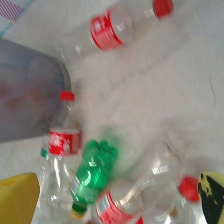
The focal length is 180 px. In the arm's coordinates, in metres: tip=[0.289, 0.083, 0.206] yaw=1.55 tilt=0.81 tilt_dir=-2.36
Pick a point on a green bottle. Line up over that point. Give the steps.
Green bottle: at (94, 170)
Where the gripper would land: (203, 145)
Offset right in the picture ≈ -0.163 m
Offset up in the picture ≈ -0.047 m
Picture right, in the arm's axes = (cos(yaw), sin(yaw)) = (cos(1.55), sin(1.55)) = (0.021, 1.000)
Picture up, in the arm's axes = (-sin(yaw), cos(yaw)) = (-1.000, 0.021)
Move = offset right × picture right + offset up × picture up = -0.163 × (0.021, 1.000) + (-0.047) × (-1.000, 0.021) = (0.044, -0.164) m
Goal = tip + move = (0.289, 0.083) + (0.044, -0.164) = (0.333, -0.081) m
Length of the move = √(0.044² + (-0.164)²) = 0.170 m
Lined up before the move (within 0.02 m)? 0.170 ≥ 0.02, so no
